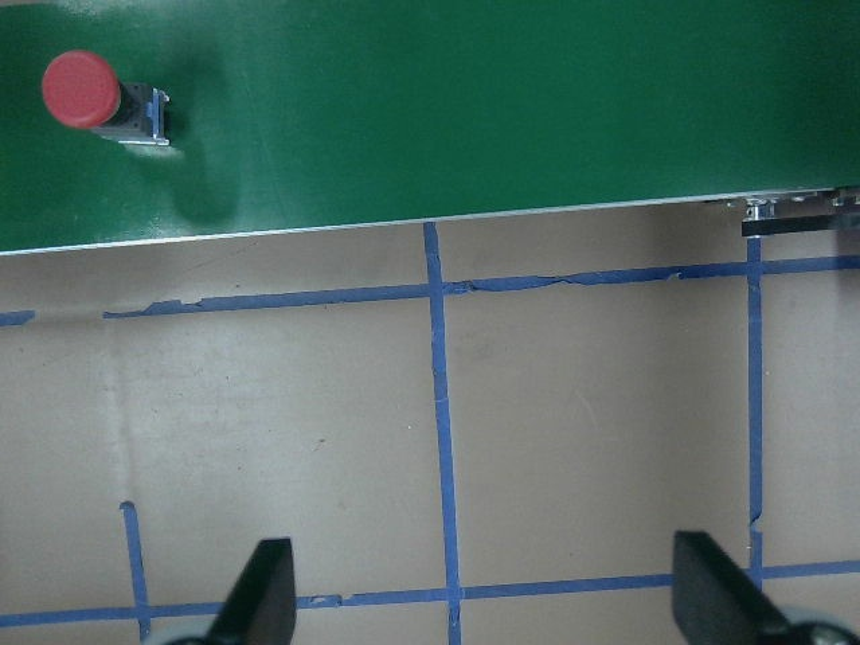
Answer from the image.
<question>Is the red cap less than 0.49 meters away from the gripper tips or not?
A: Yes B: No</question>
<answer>A</answer>
